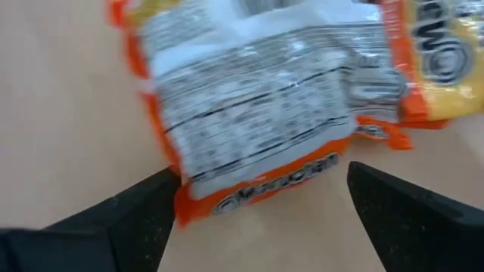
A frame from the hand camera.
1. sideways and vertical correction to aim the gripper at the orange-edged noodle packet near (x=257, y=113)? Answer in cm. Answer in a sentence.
In the wrist camera view, aligning the jaws with the orange-edged noodle packet near (x=257, y=113) takes a move of 0.4 centimeters left and 3.1 centimeters up.
